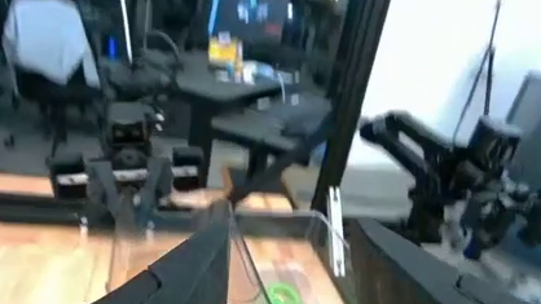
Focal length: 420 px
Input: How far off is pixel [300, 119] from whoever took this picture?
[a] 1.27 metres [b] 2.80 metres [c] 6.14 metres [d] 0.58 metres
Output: a
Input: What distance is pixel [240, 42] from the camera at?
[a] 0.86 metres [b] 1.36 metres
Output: b
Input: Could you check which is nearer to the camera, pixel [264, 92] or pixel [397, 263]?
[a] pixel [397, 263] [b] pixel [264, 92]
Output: a
